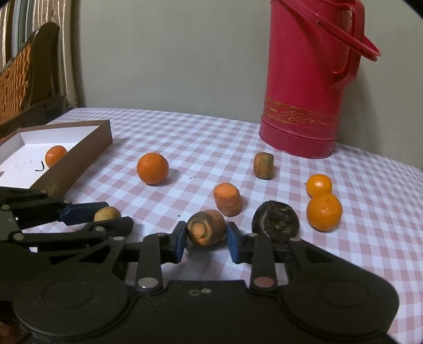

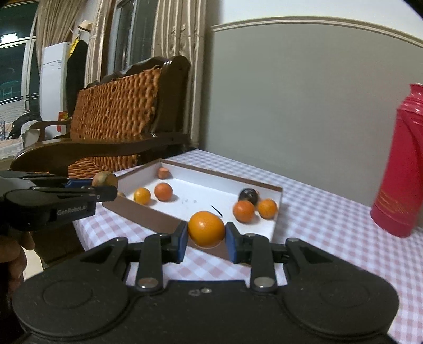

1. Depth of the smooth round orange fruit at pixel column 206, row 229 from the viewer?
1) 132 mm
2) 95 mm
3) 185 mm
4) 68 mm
1
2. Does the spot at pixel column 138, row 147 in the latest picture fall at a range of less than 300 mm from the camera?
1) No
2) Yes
1
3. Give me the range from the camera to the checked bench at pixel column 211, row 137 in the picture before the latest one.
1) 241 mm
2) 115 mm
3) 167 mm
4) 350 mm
4
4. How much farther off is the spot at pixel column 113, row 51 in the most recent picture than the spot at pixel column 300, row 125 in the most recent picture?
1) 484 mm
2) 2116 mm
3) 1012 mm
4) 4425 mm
3
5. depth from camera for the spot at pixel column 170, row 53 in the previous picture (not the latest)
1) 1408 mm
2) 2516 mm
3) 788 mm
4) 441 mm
4
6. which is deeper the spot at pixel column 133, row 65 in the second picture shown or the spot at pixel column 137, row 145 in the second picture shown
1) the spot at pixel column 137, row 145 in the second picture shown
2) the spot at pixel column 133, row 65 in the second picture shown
2
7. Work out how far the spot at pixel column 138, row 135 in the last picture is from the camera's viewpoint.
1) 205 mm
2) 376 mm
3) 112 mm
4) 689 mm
4
